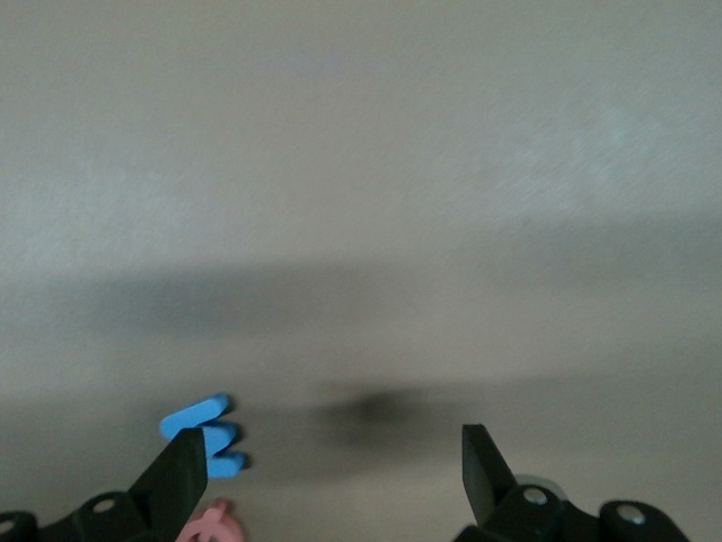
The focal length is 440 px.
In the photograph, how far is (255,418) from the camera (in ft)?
0.679

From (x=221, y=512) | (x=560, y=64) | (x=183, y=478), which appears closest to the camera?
(x=183, y=478)

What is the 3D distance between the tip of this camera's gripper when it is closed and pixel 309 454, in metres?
0.053

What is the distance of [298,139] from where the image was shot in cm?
19.4

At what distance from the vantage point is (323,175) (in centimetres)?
19.5

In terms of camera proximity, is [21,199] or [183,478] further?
[21,199]

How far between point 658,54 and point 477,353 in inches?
5.85

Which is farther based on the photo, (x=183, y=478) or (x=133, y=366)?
(x=133, y=366)

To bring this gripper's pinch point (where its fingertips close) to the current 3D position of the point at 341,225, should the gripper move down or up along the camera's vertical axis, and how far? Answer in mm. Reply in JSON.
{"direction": "up", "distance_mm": 81}

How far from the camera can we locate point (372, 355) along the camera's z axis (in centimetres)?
20.1

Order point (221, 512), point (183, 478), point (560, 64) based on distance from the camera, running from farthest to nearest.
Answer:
point (221, 512), point (560, 64), point (183, 478)

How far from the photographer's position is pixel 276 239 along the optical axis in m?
0.198

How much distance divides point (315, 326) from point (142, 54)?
0.476ft

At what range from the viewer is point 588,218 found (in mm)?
190

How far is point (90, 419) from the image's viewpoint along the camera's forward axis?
212mm

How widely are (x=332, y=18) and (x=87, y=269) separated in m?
0.161

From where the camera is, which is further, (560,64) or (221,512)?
(221,512)

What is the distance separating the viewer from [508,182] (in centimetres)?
19.1

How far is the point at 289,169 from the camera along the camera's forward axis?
0.195 m

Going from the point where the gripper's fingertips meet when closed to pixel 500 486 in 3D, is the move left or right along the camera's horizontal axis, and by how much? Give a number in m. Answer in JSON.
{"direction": "right", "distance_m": 0.046}

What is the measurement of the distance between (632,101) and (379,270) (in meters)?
0.130

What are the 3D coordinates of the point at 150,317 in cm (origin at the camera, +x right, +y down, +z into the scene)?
(-10.1, 2.1, 20.5)

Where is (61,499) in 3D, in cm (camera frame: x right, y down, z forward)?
(-15.1, 11.3, 21.6)

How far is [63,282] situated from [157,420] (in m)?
0.080

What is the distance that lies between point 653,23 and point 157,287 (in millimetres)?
246

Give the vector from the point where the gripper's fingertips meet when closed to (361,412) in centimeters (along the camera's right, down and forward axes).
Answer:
(1.0, 0.5, 3.9)

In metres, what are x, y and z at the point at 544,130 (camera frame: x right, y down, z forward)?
(0.078, -0.062, 0.188)
